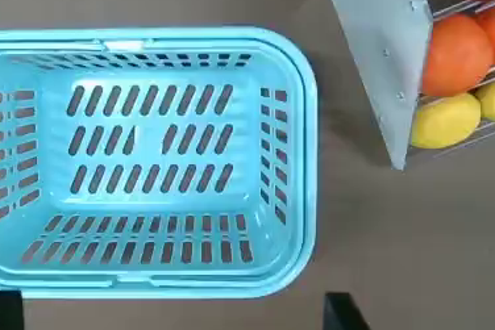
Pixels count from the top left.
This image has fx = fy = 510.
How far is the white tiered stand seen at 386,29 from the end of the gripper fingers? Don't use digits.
Thirty-eight centimetres.

